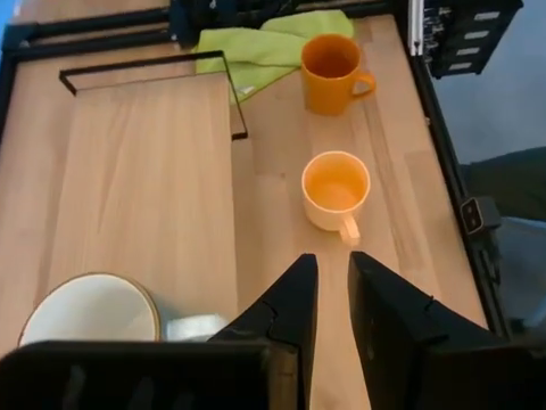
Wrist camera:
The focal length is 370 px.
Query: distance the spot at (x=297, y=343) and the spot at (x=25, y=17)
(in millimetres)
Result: Approximately 977 mm.
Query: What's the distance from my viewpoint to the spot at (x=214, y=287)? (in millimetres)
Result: Approximately 362 mm.
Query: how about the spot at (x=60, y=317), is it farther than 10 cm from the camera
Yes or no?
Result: Yes.
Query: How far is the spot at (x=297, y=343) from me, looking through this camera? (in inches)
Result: Approximately 2.5 in.
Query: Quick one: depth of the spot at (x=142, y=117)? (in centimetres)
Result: Approximately 45.8 cm.
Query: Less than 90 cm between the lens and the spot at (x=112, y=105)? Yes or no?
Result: Yes.
